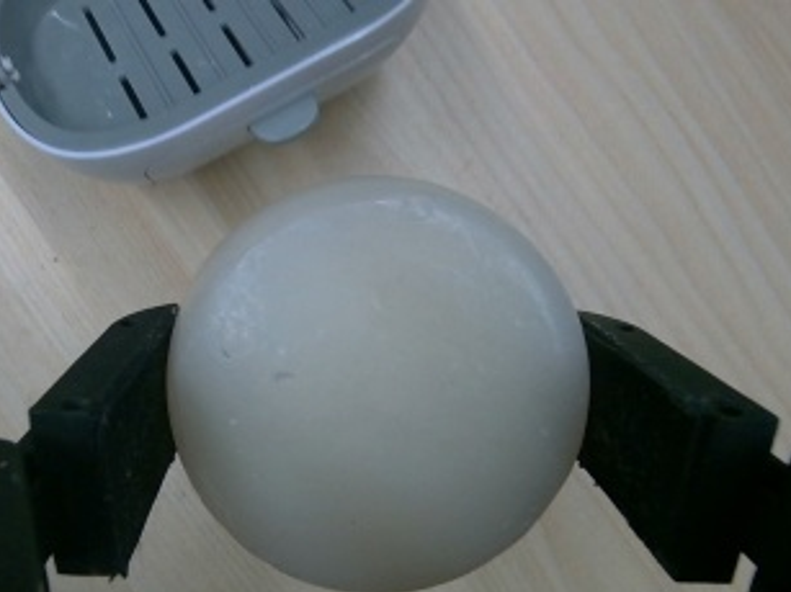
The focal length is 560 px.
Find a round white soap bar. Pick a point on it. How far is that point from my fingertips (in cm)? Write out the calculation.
Where the fingertips would meet: pixel (362, 351), depth ≈ 11.2 cm
Round white soap bar: pixel (377, 366), depth ≈ 7.8 cm
Forward = object depth − fingertip depth = 7.8 − 11.2 = -3.4 cm
Right of the fingertips ≈ -0.1 cm
Down from the fingertips ≈ 0.0 cm
Total distance = √(forward² + right² + down²) = √((-3.4)² + (-0.1)² + 0.0²) = 3.4 cm
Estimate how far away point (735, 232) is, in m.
0.216
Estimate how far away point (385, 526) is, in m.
0.080
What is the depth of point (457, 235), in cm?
7.8
